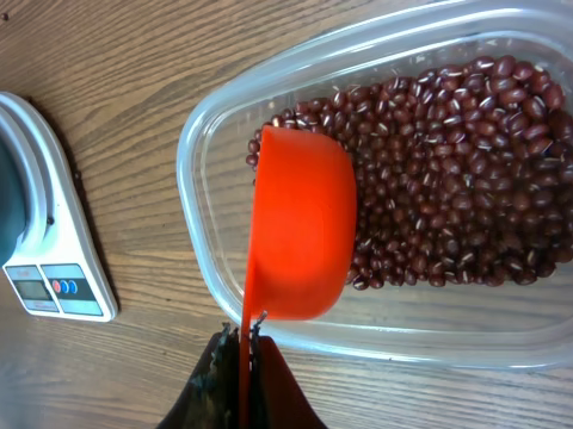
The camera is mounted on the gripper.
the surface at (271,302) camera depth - 0.105 meters
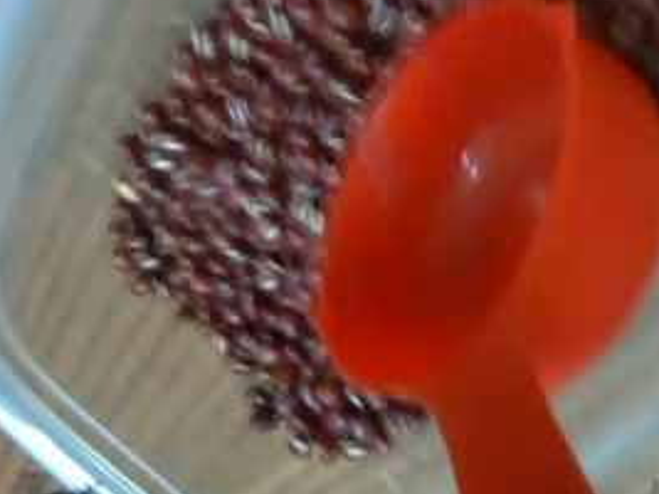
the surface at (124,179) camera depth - 0.186 meters
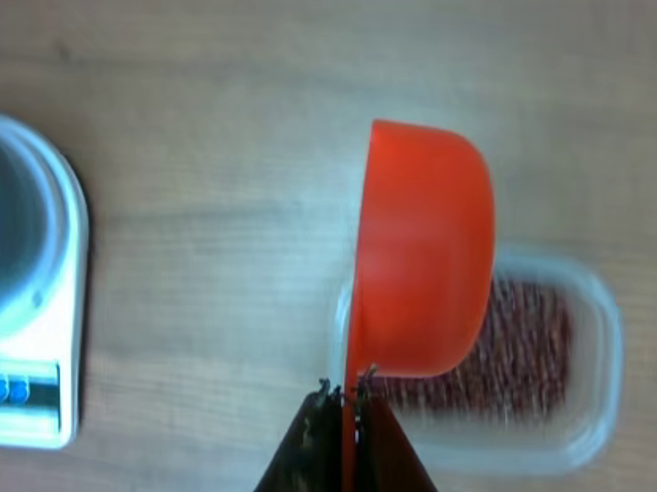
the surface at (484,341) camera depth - 0.326 meters
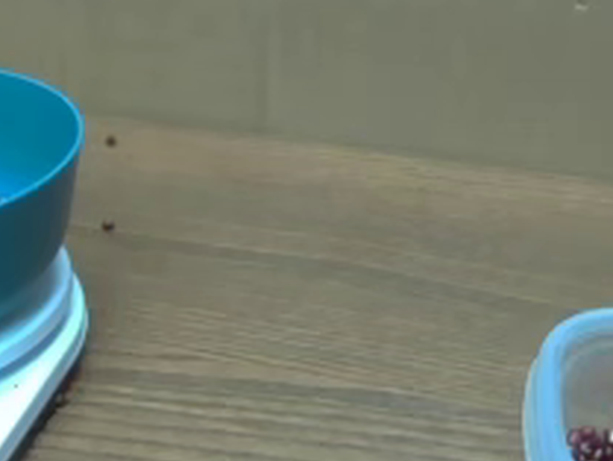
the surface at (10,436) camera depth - 0.347 meters
